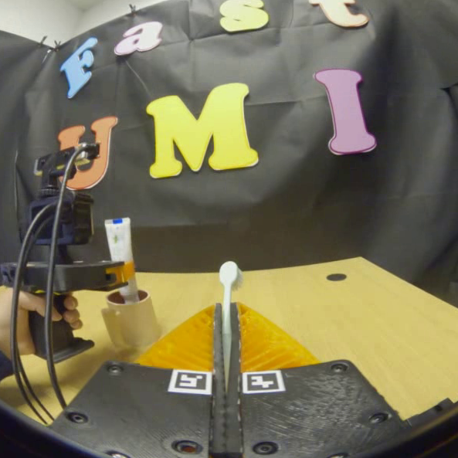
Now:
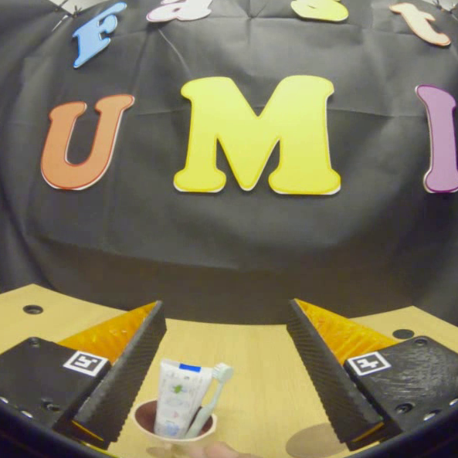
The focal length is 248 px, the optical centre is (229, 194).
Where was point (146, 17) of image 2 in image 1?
[114, 51]
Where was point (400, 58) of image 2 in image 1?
[312, 48]
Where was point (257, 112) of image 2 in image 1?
[196, 117]
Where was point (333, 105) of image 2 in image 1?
[250, 102]
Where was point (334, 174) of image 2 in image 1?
[252, 151]
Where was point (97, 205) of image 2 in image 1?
[102, 196]
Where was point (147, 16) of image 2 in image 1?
[115, 50]
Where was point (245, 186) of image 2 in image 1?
[194, 168]
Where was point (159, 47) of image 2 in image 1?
[128, 76]
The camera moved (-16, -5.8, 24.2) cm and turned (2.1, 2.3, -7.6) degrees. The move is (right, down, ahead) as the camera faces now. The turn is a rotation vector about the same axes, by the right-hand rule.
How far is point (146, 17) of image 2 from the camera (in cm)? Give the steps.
Match in image 1: (114, 51)
Lens distortion: too large to triangulate
Estimated depth: about 62.3 cm
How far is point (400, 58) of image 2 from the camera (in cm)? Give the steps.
Match in image 1: (312, 48)
Lens distortion: too large to triangulate
Estimated depth: about 47.9 cm
